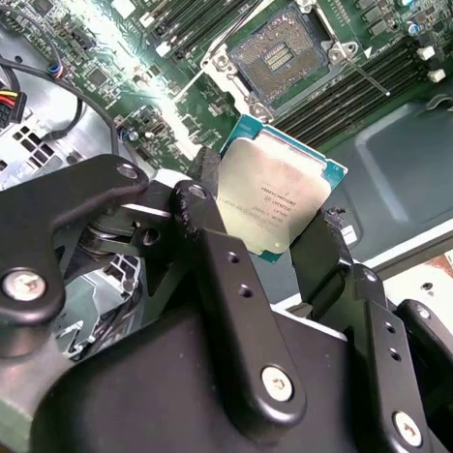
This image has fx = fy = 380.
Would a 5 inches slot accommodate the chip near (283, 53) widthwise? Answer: Yes.
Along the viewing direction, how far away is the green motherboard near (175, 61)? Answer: 11.4 inches.
